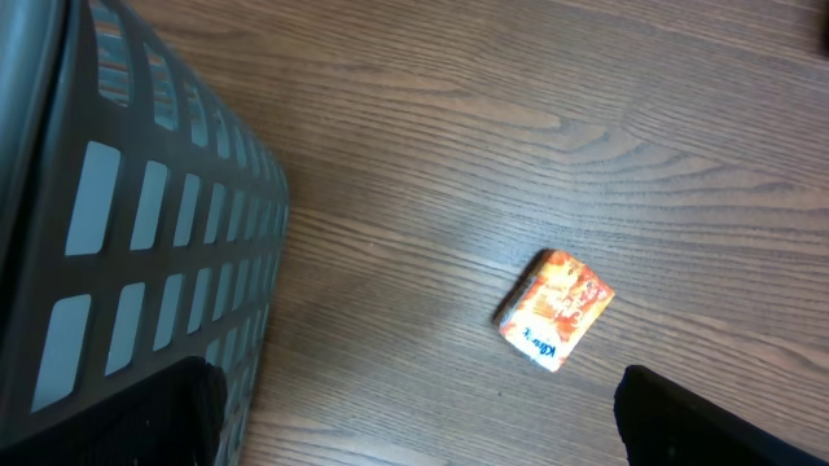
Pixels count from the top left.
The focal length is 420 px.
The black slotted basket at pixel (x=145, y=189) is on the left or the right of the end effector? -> left
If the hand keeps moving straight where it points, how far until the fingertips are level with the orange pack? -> roughly 0.180 metres
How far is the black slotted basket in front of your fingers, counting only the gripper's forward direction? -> roughly 0.042 metres
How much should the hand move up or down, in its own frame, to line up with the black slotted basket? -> up 0.031 metres
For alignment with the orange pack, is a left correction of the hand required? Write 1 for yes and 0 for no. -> 0
